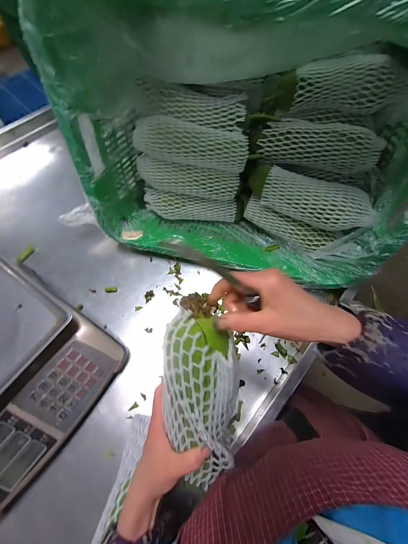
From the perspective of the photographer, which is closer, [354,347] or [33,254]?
[354,347]

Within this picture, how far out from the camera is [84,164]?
0.418m

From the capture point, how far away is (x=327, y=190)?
43.9cm

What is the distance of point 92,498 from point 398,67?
0.914m

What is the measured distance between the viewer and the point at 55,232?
0.608 meters

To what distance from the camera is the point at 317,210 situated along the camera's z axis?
1.471ft

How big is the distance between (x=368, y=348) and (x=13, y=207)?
848mm

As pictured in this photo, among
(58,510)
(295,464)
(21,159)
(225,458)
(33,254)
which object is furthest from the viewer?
(21,159)

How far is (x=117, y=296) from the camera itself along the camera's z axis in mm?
541

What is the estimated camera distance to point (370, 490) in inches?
7.15

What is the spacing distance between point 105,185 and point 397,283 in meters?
1.440

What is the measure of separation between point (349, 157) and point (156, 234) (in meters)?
0.434

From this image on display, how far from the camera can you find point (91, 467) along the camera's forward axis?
16.41 inches

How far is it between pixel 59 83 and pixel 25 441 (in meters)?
0.559

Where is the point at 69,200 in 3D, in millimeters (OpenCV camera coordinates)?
(-379, -200, 639)

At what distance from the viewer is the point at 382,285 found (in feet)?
4.110

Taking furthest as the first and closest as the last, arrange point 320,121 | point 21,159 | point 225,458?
point 21,159 → point 320,121 → point 225,458

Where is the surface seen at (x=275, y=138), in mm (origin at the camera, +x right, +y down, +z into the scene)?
(149, -277, 474)

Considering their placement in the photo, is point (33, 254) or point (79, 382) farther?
point (33, 254)

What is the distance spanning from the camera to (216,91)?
1.550 ft

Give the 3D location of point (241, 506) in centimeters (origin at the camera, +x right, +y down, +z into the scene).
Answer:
(3.5, 21.8, 21.1)

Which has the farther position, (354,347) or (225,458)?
(225,458)

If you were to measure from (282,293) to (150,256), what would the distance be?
0.434m
